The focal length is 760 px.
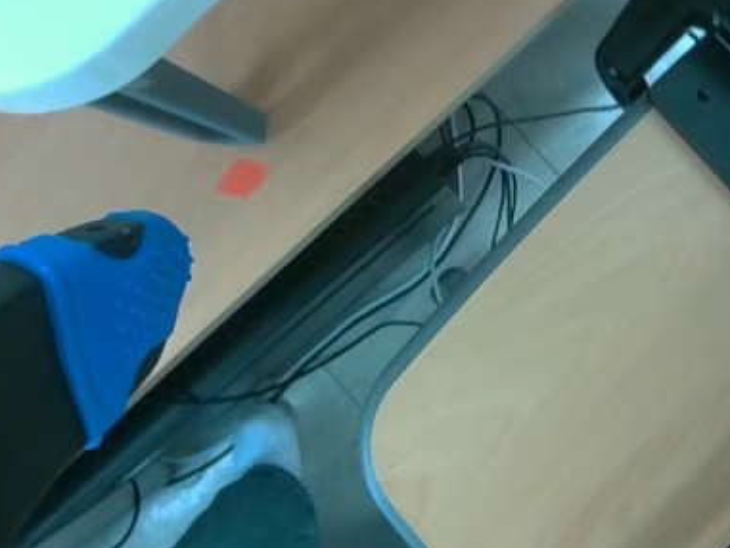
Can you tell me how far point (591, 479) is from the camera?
382mm

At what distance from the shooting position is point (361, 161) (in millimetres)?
413

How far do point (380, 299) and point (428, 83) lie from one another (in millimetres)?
738

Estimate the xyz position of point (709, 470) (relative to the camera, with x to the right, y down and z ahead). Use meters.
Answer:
(0.172, 0.098, 0.371)

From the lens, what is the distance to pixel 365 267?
0.63 meters

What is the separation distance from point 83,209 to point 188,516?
80.4 centimetres

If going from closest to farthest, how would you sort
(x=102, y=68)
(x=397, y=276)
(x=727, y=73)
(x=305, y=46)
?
(x=102, y=68) < (x=727, y=73) < (x=305, y=46) < (x=397, y=276)

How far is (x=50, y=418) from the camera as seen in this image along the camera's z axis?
0.09 m

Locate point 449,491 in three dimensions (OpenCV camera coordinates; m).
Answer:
(0.044, 0.112, 0.395)

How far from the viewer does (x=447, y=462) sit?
1.295 ft

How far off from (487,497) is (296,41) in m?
0.27

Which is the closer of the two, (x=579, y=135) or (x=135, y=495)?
(x=579, y=135)

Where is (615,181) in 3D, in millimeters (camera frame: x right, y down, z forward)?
(127, -47, 372)

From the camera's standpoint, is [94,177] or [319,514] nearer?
[94,177]

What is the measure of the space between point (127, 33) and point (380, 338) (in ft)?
3.13

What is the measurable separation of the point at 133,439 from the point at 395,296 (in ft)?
1.83

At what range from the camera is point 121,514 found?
1.14 metres

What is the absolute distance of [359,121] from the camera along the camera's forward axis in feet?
1.35

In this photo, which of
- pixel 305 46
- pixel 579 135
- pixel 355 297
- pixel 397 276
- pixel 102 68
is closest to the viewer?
pixel 102 68

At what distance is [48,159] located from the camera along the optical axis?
0.44m

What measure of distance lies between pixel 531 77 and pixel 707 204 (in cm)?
68.6

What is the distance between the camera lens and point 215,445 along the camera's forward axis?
115.4cm

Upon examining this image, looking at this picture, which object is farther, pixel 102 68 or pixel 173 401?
pixel 173 401
